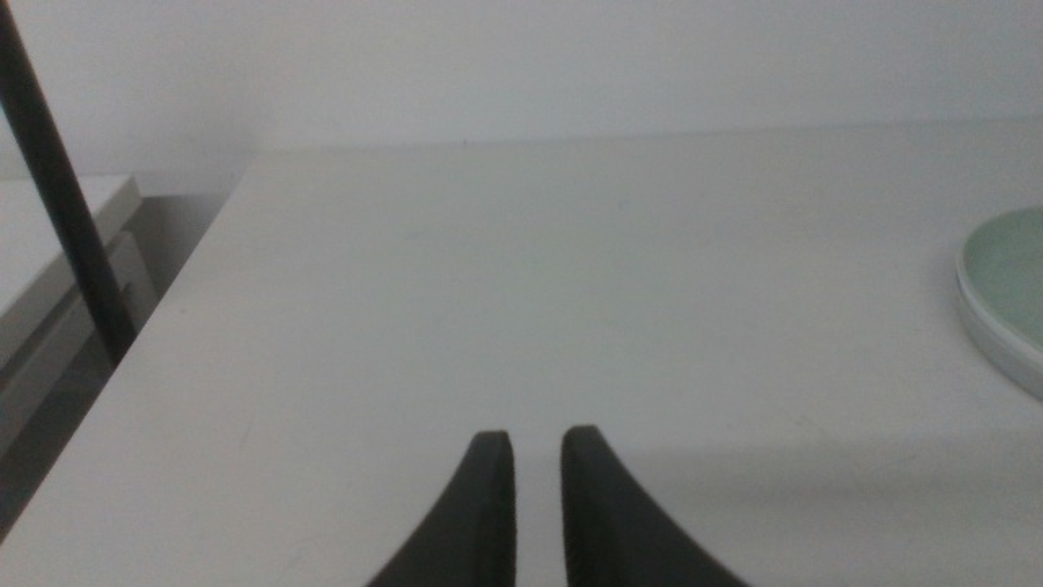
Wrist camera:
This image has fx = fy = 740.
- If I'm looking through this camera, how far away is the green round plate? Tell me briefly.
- Estimated at 41.6 centimetres.
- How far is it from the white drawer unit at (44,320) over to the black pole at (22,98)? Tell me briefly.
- roughly 16.6 centimetres
